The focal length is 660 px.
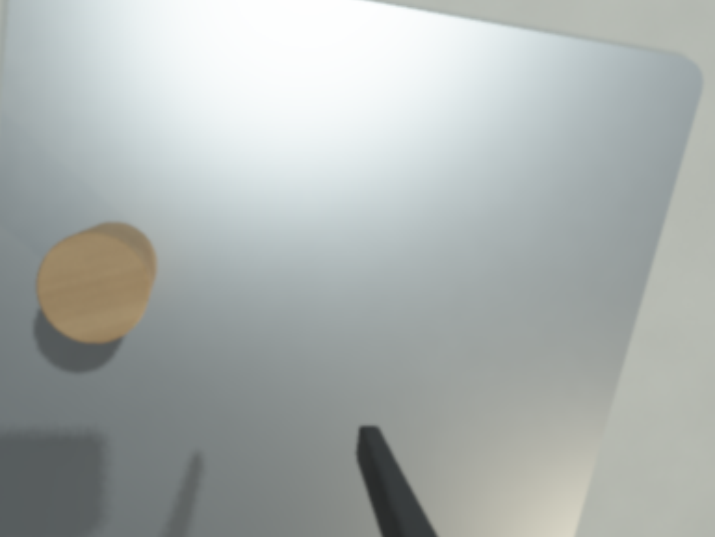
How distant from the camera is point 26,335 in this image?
0.714 feet

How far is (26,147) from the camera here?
21.1 centimetres

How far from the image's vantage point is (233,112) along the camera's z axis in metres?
0.229

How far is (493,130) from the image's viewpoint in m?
0.253

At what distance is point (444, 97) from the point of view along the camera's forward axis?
24.7 centimetres

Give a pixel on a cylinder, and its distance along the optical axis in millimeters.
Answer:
[97,281], 166 millimeters

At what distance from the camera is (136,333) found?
0.748 ft
